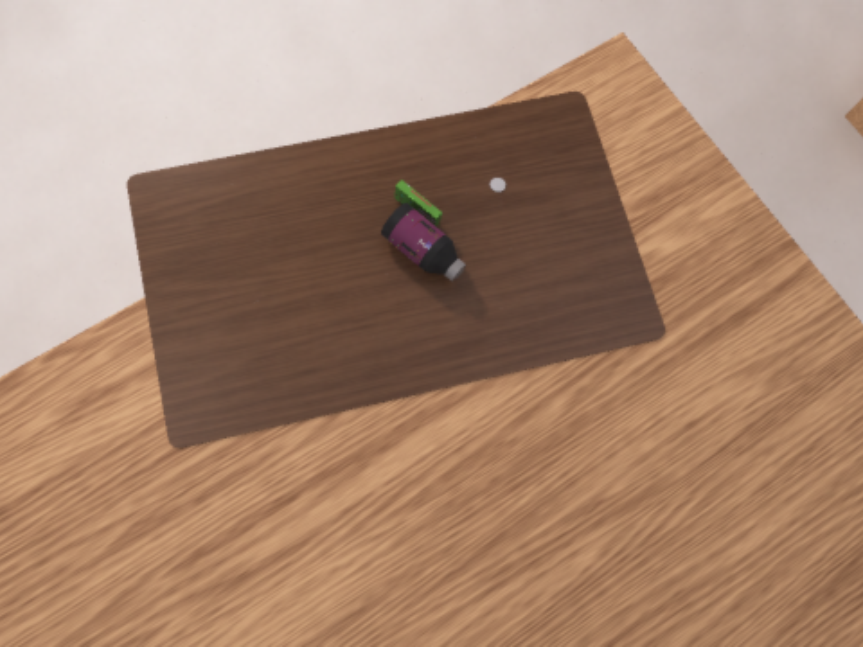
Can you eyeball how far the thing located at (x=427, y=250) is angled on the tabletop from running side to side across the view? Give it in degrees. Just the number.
41

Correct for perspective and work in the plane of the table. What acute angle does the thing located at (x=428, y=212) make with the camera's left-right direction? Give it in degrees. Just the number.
41

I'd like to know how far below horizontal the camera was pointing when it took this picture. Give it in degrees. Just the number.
72

